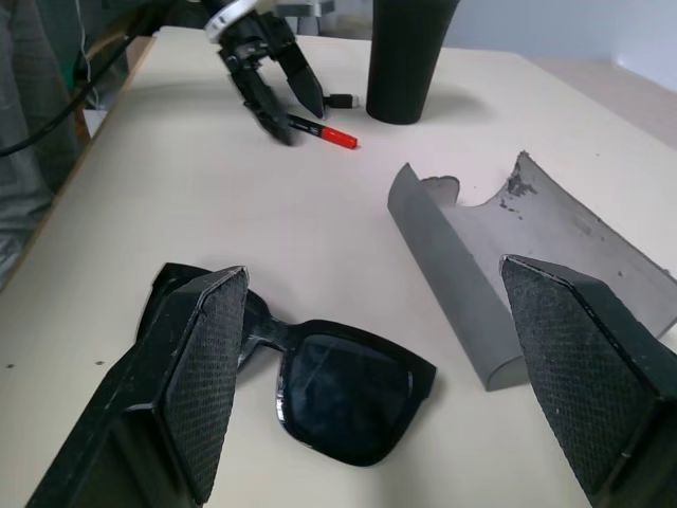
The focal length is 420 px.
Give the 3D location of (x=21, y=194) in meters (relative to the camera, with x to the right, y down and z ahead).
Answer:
(-0.576, -0.108, 0.761)

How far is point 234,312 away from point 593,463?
0.070 meters

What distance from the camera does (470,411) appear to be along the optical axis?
186 millimetres

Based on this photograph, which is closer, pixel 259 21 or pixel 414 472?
pixel 414 472

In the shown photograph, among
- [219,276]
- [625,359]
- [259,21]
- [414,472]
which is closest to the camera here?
[625,359]

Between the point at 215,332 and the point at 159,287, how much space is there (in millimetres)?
134

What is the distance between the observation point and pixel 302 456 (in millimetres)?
165

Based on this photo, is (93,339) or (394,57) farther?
(394,57)

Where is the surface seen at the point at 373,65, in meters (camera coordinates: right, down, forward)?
(0.036, -0.177, 0.394)

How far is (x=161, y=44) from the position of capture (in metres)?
0.544

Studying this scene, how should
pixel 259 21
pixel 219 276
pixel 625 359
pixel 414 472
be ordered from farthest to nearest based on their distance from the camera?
pixel 259 21 > pixel 414 472 > pixel 219 276 > pixel 625 359

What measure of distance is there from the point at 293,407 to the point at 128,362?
11.5 cm

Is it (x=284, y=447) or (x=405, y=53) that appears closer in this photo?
(x=284, y=447)

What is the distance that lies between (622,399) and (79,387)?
19.3 cm

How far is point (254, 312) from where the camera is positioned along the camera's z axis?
0.622ft

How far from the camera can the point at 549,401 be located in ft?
0.271

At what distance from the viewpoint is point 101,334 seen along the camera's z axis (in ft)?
0.646

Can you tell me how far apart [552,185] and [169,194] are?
255 mm

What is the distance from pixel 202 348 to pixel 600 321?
0.215 ft

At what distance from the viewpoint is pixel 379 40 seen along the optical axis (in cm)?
37.5

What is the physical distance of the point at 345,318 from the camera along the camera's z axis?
219 millimetres

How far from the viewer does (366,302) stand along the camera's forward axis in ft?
0.749

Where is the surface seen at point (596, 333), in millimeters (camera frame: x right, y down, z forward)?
(42, 13, 67)
